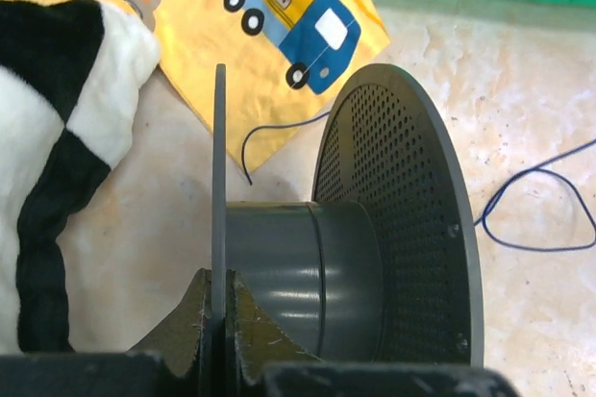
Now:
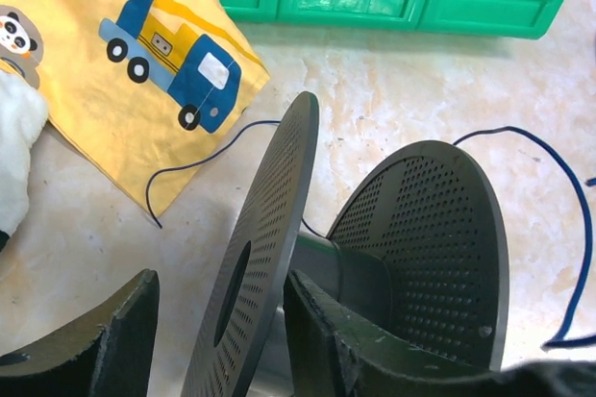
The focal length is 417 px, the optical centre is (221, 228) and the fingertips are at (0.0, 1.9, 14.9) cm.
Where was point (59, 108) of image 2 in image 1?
[169, 53]
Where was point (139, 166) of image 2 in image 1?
[239, 120]
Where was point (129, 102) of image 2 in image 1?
[238, 54]
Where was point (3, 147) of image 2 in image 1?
[117, 84]
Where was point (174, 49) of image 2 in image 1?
[293, 2]
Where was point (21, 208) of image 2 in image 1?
[125, 144]
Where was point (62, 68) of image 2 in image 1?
[178, 14]
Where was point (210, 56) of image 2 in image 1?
[330, 12]
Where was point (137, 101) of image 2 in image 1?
[247, 54]
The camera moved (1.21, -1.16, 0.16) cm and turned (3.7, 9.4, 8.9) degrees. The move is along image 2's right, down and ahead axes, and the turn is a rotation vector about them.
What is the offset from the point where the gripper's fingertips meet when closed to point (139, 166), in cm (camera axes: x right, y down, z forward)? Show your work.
Same point in image 1: (239, 120)
Lens distortion: small
Corrected for the turn = (239, 120) rotated by (-3.7, -9.4, -8.9) degrees = (156, 151)
Shift in x = 156 - 139 = 17 px
Pixels from centre = 156 - 221 = -65 px
Depth = (focal length · move right - pixels from centre · move ahead) / shift = (417 · 1.21 - (-65) · 0.16) / 17 = (504.57 - (-10.4)) / 17 = 514.97 / 17 = 30.3 cm
Right of the camera = (x - centre x) · depth / focal length = (139 - 221) · 30.3 / 417 = -6.0 cm
Down from the camera = (y - centre y) · depth / focal length = (166 - 228) · 30.3 / 417 = -4.5 cm
Offset = (right, down, depth) - fingertips = (-6.0, -4.5, 30.3) - (0.0, 1.9, 14.9) = (-6.0, -6.4, 15.4) cm
Would closing now pinch that exact spot? no
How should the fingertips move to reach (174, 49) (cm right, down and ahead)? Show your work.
Same point in image 1: (293, 2)
Lens distortion: small
Corrected for the turn = (293, 2) rotated by (-3.7, -9.4, -8.9) degrees = (191, 34)
Shift in x = 191 - 174 = 17 px
Pixels from centre = 191 - 221 = -30 px
Depth = (focal length · move right - pixels from centre · move ahead) / shift = (417 · 1.21 - (-30) · 0.16) / 17 = (504.57 - (-4.8)) / 17 = 509.37 / 17 = 30.0 cm
Right of the camera = (x - centre x) · depth / focal length = (174 - 221) · 30.0 / 417 = -3.4 cm
Down from the camera = (y - centre y) · depth / focal length = (49 - 228) · 30.0 / 417 = -12.9 cm
Offset = (right, down, depth) - fingertips = (-3.4, -12.9, 30.0) - (0.0, 1.9, 14.9) = (-3.4, -14.8, 15.1) cm
Would closing now pinch that exact spot? no
